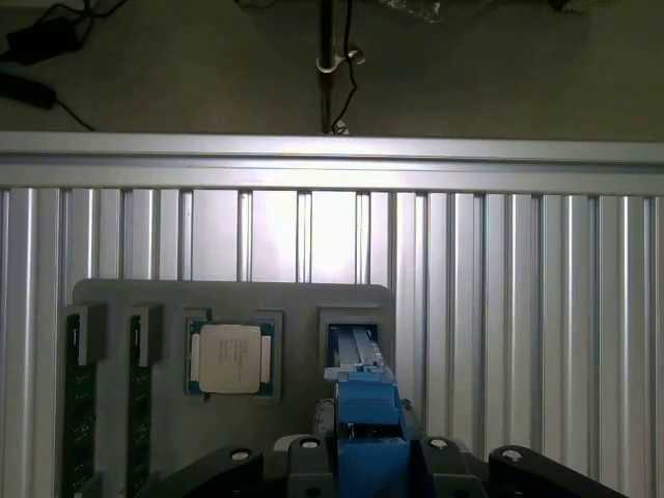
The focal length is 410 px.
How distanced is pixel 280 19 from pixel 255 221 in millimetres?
1040

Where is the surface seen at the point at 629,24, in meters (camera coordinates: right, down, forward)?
(0.839, -0.647, 1.140)

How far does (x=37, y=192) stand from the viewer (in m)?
0.266

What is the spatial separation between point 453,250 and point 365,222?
6.2cm

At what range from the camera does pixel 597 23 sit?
1.135 m

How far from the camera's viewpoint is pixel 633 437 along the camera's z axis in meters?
0.274

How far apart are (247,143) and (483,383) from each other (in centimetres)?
22.4

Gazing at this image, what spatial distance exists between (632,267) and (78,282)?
37.1cm

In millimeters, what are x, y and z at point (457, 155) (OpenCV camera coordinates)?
(85, -67, 275)

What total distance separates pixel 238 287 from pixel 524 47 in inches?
47.09

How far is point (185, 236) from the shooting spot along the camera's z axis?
10.57 inches

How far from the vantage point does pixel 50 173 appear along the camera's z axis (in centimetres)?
26.6

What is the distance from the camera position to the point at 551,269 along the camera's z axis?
276 millimetres

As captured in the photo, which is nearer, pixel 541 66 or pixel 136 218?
pixel 136 218

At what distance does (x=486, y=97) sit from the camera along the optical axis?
3.612 ft

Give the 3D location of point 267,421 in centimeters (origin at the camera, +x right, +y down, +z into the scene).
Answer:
(-4.1, 10.8, 26.1)

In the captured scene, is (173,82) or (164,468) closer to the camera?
(164,468)

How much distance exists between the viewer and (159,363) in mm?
261

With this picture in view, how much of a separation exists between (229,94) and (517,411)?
41.39 inches

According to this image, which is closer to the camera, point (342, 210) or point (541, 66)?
point (342, 210)

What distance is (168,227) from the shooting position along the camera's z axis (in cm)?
26.7
